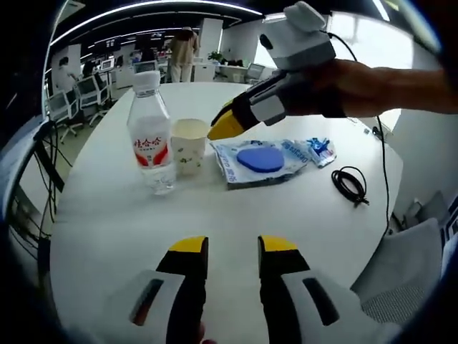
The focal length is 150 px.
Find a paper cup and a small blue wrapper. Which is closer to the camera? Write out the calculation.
Paper cup: at (189, 147), depth ≈ 21.0 cm
Small blue wrapper: at (318, 149), depth ≈ 37.0 cm
Comparison: 21.0 < 37.0
Answer: paper cup
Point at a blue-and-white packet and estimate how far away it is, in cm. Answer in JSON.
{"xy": [229, 166], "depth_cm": 26.6}
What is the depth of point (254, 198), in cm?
24.0
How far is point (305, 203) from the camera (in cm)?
24.7
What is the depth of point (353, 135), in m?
0.67
